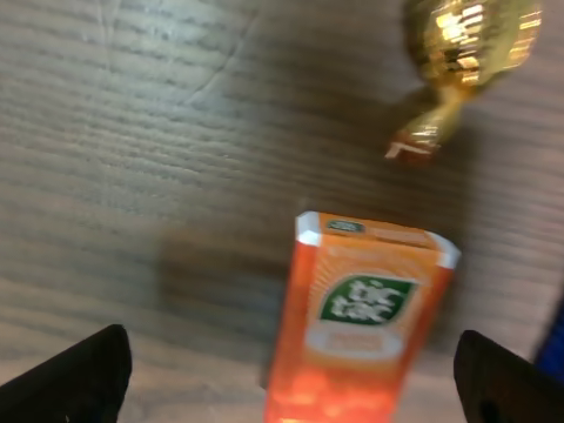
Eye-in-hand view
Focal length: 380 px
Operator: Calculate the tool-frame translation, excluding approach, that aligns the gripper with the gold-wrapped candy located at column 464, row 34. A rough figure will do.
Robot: 4 cm right, then 7 cm up
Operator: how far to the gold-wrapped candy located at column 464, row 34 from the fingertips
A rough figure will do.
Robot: 8 cm
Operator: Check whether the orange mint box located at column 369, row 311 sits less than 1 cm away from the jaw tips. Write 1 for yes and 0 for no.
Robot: 0
